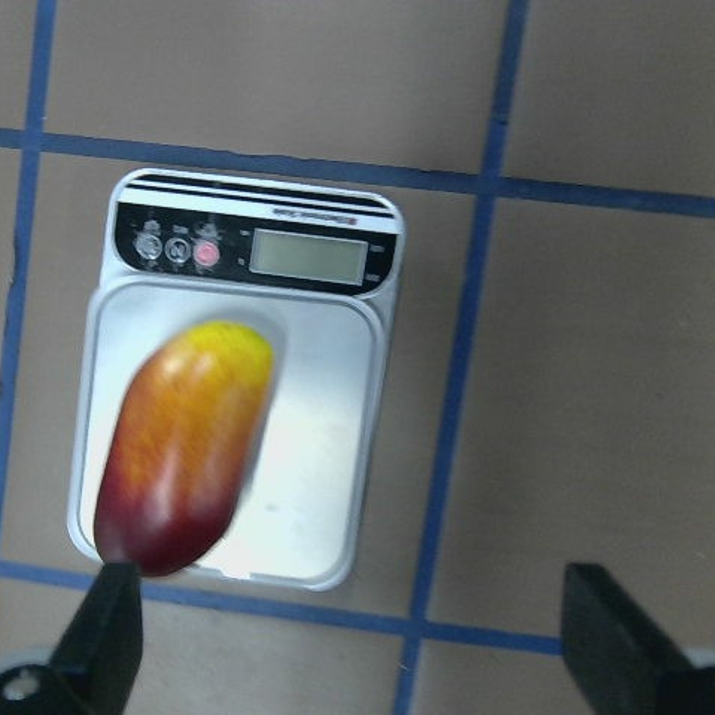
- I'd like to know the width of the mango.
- Roughly 57 millimeters.
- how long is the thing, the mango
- I'd say 112 millimeters.
